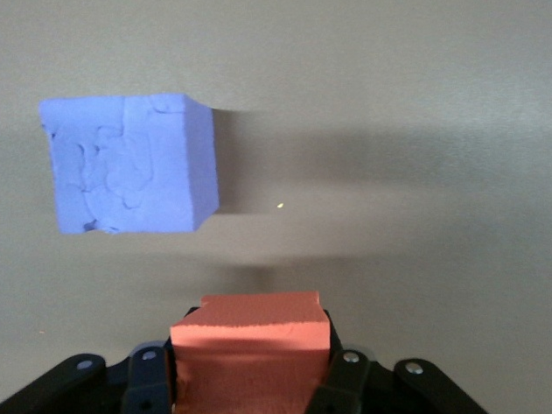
The orange block at [251, 347] sits 12.0 cm from the camera.
The camera sees the purple-blue cube at [129, 164] at a depth of 14.5 cm.
Ranking the spot at pixel [80, 402] and the spot at pixel [221, 129] by depth, the farther comes out as the spot at pixel [221, 129].
The straight-line distance between the spot at pixel [338, 246] and the purple-blue cube at [129, 164] is 12.8 cm.
Measured from the camera, the spot at pixel [338, 246] is 21.0 cm away.
The camera sees the spot at pixel [253, 259] at a depth of 21.3 cm.
Relative to the camera, the spot at pixel [509, 284] sits at a depth of 21.1 cm.
